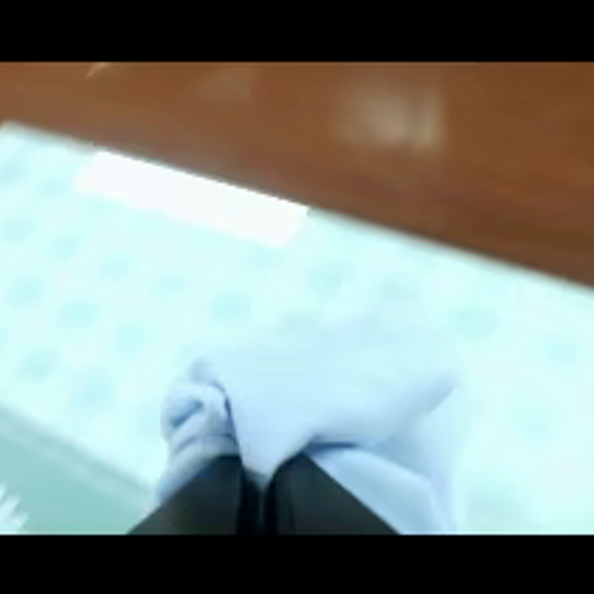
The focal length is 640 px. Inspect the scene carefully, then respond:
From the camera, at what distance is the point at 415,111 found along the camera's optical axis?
31.77 inches

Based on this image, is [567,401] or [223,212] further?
[223,212]

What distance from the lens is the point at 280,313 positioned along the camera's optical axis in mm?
666

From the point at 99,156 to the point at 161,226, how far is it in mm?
161

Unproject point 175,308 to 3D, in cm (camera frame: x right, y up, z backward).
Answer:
(-13.0, -1.2, -68.9)

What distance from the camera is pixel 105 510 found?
0.575 meters

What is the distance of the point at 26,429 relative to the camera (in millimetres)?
633

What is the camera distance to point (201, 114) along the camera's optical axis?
33.81 inches

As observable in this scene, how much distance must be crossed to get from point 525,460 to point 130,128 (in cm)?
63.6

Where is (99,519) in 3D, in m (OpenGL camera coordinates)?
(-0.180, -0.204, -0.572)

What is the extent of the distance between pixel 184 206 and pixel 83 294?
0.159 m

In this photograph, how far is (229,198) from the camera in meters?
0.770

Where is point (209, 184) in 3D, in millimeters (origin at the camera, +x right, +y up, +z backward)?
(-106, 137, -786)

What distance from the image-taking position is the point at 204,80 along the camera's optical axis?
2.937ft

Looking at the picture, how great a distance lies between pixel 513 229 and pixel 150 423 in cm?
42.2

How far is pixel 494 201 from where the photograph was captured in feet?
2.357

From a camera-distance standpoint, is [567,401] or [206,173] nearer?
[567,401]

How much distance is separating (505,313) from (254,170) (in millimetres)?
344

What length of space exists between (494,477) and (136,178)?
0.539m

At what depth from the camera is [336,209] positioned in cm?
74.0
